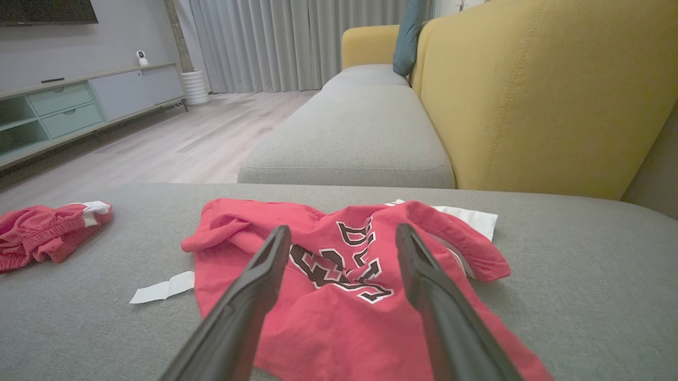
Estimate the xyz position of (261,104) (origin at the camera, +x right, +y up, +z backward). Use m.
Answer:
(-0.882, 1.224, -2.967)

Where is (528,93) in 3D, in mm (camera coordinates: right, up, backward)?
(325, 201, -435)

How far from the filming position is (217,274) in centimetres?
27.7

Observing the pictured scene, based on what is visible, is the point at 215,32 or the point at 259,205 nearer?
the point at 259,205

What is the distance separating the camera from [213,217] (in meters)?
0.335

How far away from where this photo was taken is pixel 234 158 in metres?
1.624

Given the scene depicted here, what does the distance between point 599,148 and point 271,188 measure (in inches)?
23.71

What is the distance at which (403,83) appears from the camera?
1.604 m

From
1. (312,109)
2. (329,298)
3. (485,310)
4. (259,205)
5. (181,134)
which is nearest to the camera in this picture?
(485,310)

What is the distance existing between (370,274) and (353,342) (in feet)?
0.178

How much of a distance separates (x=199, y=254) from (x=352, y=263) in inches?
7.31

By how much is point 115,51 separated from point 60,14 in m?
0.533

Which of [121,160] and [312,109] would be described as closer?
[312,109]

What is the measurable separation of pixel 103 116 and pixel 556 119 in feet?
9.130

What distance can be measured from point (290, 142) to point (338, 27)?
3.290 meters

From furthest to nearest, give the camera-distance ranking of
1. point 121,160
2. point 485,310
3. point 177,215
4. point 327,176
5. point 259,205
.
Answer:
point 121,160 → point 327,176 → point 177,215 → point 259,205 → point 485,310

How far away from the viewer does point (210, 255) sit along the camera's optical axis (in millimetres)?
304

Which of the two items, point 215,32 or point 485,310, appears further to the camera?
point 215,32

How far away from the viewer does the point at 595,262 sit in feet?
0.915

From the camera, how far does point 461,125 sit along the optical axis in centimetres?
63.5

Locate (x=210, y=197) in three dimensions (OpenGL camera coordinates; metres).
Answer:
(-0.227, 0.024, -0.456)

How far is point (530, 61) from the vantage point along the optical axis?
1.365 feet

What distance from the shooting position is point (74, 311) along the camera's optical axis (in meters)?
0.262
